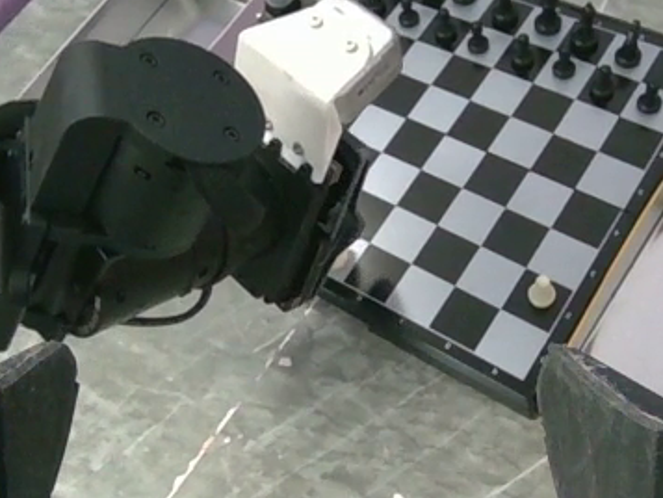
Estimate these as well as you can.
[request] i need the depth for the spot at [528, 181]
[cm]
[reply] 52.3cm or so.
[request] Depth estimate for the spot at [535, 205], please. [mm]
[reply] 514mm from the camera.
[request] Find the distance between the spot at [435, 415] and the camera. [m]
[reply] About 0.479m.
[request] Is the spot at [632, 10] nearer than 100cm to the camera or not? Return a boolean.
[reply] true
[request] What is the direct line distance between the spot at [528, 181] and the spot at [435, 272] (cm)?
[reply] It comes to 8.7cm.
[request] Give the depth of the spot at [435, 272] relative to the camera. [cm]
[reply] 50.5cm, roughly.
